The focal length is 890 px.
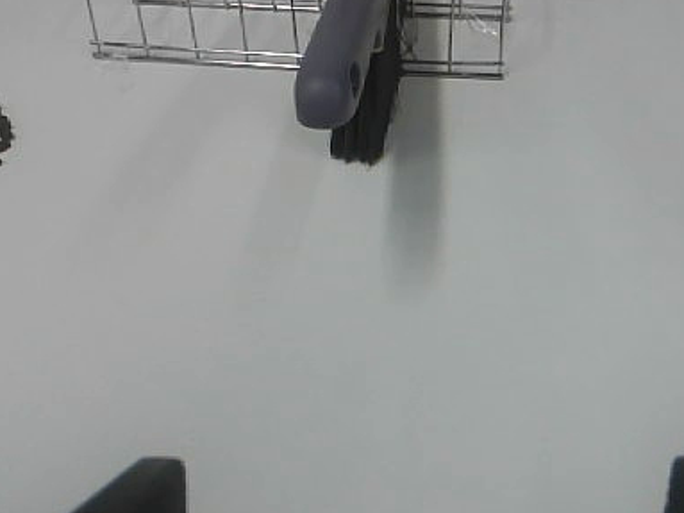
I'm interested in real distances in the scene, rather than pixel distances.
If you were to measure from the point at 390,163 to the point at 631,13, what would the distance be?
0.260 m

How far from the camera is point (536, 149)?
577mm

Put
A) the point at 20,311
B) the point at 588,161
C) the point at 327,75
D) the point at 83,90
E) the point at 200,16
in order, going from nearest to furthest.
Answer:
the point at 327,75 < the point at 20,311 < the point at 588,161 < the point at 83,90 < the point at 200,16

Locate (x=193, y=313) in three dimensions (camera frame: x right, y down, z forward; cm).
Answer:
(-7.9, 3.1, 49.1)

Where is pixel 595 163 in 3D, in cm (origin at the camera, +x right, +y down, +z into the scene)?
(16.3, -6.0, 56.4)

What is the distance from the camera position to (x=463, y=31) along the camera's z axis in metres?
0.681

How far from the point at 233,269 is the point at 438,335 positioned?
0.125 metres

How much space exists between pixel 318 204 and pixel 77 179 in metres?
0.152

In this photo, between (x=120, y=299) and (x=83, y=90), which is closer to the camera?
(x=120, y=299)

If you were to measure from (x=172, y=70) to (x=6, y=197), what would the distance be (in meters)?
0.157

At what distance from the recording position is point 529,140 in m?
0.584

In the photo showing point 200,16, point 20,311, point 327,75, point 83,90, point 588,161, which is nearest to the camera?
point 327,75

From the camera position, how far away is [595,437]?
16.45 inches

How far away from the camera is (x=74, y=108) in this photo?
631mm

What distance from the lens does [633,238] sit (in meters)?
0.512

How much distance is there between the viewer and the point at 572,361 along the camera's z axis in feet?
1.479

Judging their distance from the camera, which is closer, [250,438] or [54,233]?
[250,438]

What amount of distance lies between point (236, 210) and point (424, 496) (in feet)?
0.739

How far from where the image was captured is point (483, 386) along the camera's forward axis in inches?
17.46

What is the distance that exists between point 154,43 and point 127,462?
36.4cm

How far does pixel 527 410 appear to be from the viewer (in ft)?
1.415

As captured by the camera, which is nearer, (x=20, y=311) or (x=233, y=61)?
(x=20, y=311)

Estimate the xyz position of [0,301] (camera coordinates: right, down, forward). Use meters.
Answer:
(-0.183, 0.025, 0.506)
